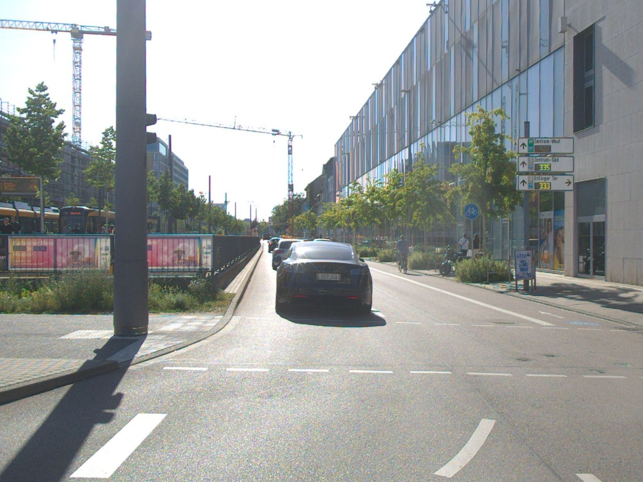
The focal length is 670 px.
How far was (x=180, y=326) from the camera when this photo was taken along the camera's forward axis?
11116 millimetres

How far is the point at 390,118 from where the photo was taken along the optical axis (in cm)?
6719

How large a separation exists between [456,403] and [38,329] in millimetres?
7163

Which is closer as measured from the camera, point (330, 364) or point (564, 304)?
point (330, 364)

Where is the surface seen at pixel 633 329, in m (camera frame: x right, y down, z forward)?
(6.16, 1.66, 13.04)

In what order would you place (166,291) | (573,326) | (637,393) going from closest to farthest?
(637,393), (573,326), (166,291)

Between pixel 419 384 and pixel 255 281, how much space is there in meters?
17.4

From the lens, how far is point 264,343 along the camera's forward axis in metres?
9.52

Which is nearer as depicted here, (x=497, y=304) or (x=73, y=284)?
(x=73, y=284)

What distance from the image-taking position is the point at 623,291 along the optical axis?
64.9 feet

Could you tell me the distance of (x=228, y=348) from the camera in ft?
29.3

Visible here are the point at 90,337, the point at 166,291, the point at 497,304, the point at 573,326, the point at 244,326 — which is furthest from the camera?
the point at 497,304

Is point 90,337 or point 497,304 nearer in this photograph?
point 90,337

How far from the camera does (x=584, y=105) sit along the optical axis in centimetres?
2608

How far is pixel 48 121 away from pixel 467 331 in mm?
18678

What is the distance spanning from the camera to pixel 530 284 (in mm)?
23499

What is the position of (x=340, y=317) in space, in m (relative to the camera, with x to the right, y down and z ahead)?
(0.37, 1.43, 13.15)

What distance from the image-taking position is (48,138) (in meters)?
24.6

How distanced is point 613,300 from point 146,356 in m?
13.7

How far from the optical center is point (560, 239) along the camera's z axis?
27984mm

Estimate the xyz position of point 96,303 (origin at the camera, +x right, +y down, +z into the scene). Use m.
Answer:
(-4.55, 1.21, 13.76)

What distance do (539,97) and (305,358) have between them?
81.8ft

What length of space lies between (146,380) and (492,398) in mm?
3524
